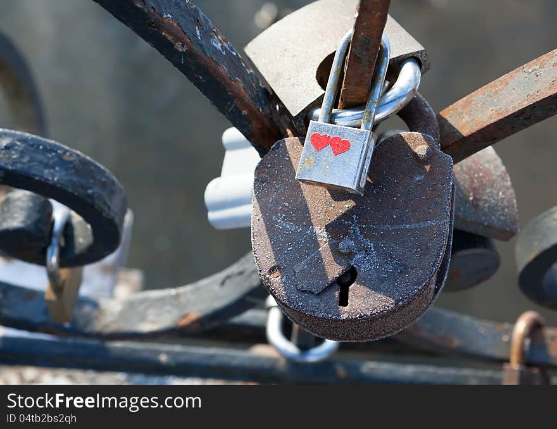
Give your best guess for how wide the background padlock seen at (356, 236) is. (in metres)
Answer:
roughly 0.099 m
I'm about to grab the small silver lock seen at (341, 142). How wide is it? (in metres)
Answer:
It's about 0.029 m across.
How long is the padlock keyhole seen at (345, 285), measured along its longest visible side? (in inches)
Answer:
Looks like 0.7 in.
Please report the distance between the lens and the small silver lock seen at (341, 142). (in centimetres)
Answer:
It's 42.8 cm away.
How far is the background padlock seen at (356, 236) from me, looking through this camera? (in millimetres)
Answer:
Estimated at 441 mm.
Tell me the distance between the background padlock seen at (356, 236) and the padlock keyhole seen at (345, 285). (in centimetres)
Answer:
Around 2.2 cm, point to point.
